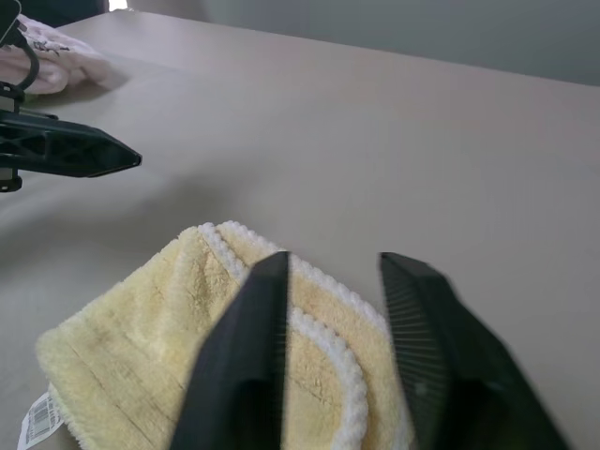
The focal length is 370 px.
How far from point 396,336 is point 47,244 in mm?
271

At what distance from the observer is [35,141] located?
193mm

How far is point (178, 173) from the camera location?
12.66 inches

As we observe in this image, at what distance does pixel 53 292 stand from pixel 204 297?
0.111 metres

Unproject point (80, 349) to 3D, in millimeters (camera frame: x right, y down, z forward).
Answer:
(-110, 63, 187)

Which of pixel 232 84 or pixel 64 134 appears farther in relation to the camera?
pixel 232 84

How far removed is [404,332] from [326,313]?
0.114m

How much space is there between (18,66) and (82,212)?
0.258 metres

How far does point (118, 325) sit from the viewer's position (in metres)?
0.202

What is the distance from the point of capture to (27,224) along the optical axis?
0.277 metres

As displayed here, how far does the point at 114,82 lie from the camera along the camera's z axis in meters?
0.479

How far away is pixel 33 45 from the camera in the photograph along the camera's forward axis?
15.90 inches

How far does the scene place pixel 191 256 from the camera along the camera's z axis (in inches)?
8.55

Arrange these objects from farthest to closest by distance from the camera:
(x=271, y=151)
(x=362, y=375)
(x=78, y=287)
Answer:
(x=271, y=151), (x=78, y=287), (x=362, y=375)

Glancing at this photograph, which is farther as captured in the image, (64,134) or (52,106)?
(52,106)

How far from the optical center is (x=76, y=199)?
29.5 centimetres

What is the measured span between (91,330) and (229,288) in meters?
0.077

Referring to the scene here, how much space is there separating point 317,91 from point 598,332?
35.3 cm

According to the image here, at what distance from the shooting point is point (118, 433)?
0.523 feet

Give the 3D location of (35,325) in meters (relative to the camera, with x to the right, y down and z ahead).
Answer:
(-0.159, 0.061, 0.222)

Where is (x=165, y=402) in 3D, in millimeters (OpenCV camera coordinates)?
(-62, 84, 174)

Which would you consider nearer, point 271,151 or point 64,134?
point 64,134

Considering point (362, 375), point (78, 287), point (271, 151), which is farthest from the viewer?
point (271, 151)
